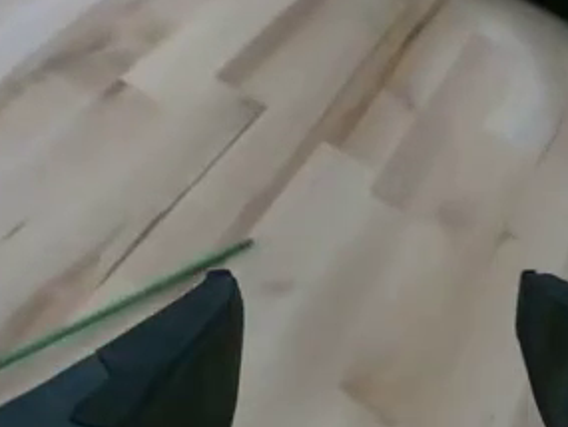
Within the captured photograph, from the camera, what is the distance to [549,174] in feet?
1.501

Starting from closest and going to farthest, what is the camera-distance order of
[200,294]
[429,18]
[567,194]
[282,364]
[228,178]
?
[200,294]
[282,364]
[228,178]
[567,194]
[429,18]

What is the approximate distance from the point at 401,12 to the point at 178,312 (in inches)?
19.25

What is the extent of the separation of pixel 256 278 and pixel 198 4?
0.758 feet

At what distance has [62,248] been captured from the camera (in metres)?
0.350

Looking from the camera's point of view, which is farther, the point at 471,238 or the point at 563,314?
the point at 471,238

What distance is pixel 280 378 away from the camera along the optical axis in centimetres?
33.4

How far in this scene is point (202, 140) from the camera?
410 mm

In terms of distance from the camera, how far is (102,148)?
1.285 ft

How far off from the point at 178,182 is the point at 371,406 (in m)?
0.168

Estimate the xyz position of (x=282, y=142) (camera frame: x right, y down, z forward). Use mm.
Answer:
(-1, -46, 422)

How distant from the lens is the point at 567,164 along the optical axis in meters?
0.468

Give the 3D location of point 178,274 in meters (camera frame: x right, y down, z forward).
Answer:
(-0.056, 0.032, 0.355)

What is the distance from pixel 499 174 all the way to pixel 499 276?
8.5 cm

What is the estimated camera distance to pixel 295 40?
48.1cm

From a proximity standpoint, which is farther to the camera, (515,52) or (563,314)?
(515,52)

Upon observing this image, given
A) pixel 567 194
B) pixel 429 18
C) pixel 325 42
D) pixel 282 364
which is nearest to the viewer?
pixel 282 364

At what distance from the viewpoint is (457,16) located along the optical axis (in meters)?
0.542

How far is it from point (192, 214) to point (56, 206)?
0.241ft

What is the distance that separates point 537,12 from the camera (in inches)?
22.59

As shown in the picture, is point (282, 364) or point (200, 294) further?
point (282, 364)

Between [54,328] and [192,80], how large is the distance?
0.190 m

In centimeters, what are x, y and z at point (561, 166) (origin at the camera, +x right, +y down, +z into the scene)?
(20.6, -3.5, 46.6)
